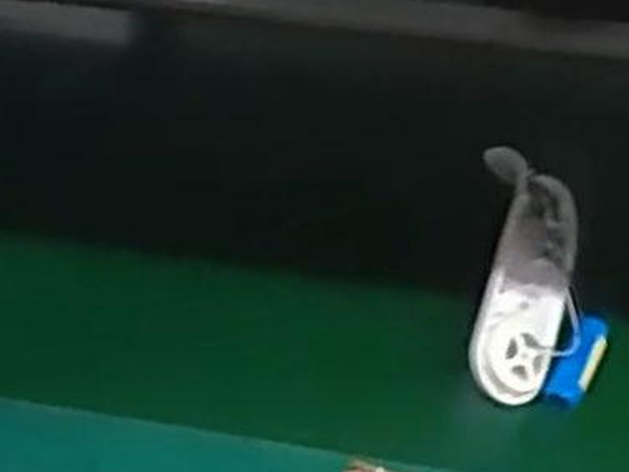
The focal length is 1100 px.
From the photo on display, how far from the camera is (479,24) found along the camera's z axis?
88.8 centimetres

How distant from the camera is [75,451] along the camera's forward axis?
2.015 feet

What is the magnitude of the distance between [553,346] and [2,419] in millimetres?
317

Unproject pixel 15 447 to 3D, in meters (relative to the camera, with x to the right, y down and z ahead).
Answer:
(-0.168, 0.120, 0.613)

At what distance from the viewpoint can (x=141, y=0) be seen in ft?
3.018

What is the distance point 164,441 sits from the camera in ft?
2.034

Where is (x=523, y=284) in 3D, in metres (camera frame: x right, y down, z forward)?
(0.124, 0.028, 0.675)

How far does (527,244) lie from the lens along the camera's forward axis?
68.9cm

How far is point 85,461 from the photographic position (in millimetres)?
612

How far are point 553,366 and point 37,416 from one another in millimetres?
296

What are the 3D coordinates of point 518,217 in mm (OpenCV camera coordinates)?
(124, -11, 692)

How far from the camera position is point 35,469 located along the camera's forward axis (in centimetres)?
60.6

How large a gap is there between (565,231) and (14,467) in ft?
1.181

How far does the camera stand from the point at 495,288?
2.164 feet

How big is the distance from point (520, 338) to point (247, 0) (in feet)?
1.301

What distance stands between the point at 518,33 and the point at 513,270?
279mm

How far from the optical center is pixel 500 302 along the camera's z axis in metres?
0.659

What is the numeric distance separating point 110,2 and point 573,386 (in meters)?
0.502
